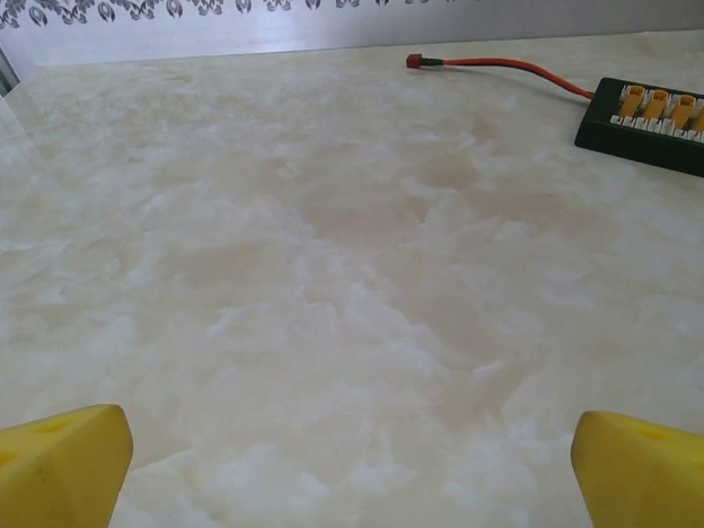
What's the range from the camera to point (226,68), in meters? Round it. 0.39 meters
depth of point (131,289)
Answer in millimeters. 218 millimeters
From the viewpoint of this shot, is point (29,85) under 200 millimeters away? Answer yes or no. no
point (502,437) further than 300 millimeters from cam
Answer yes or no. no
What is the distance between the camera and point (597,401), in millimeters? 170 millimeters
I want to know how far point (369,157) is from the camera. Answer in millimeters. 288 millimeters
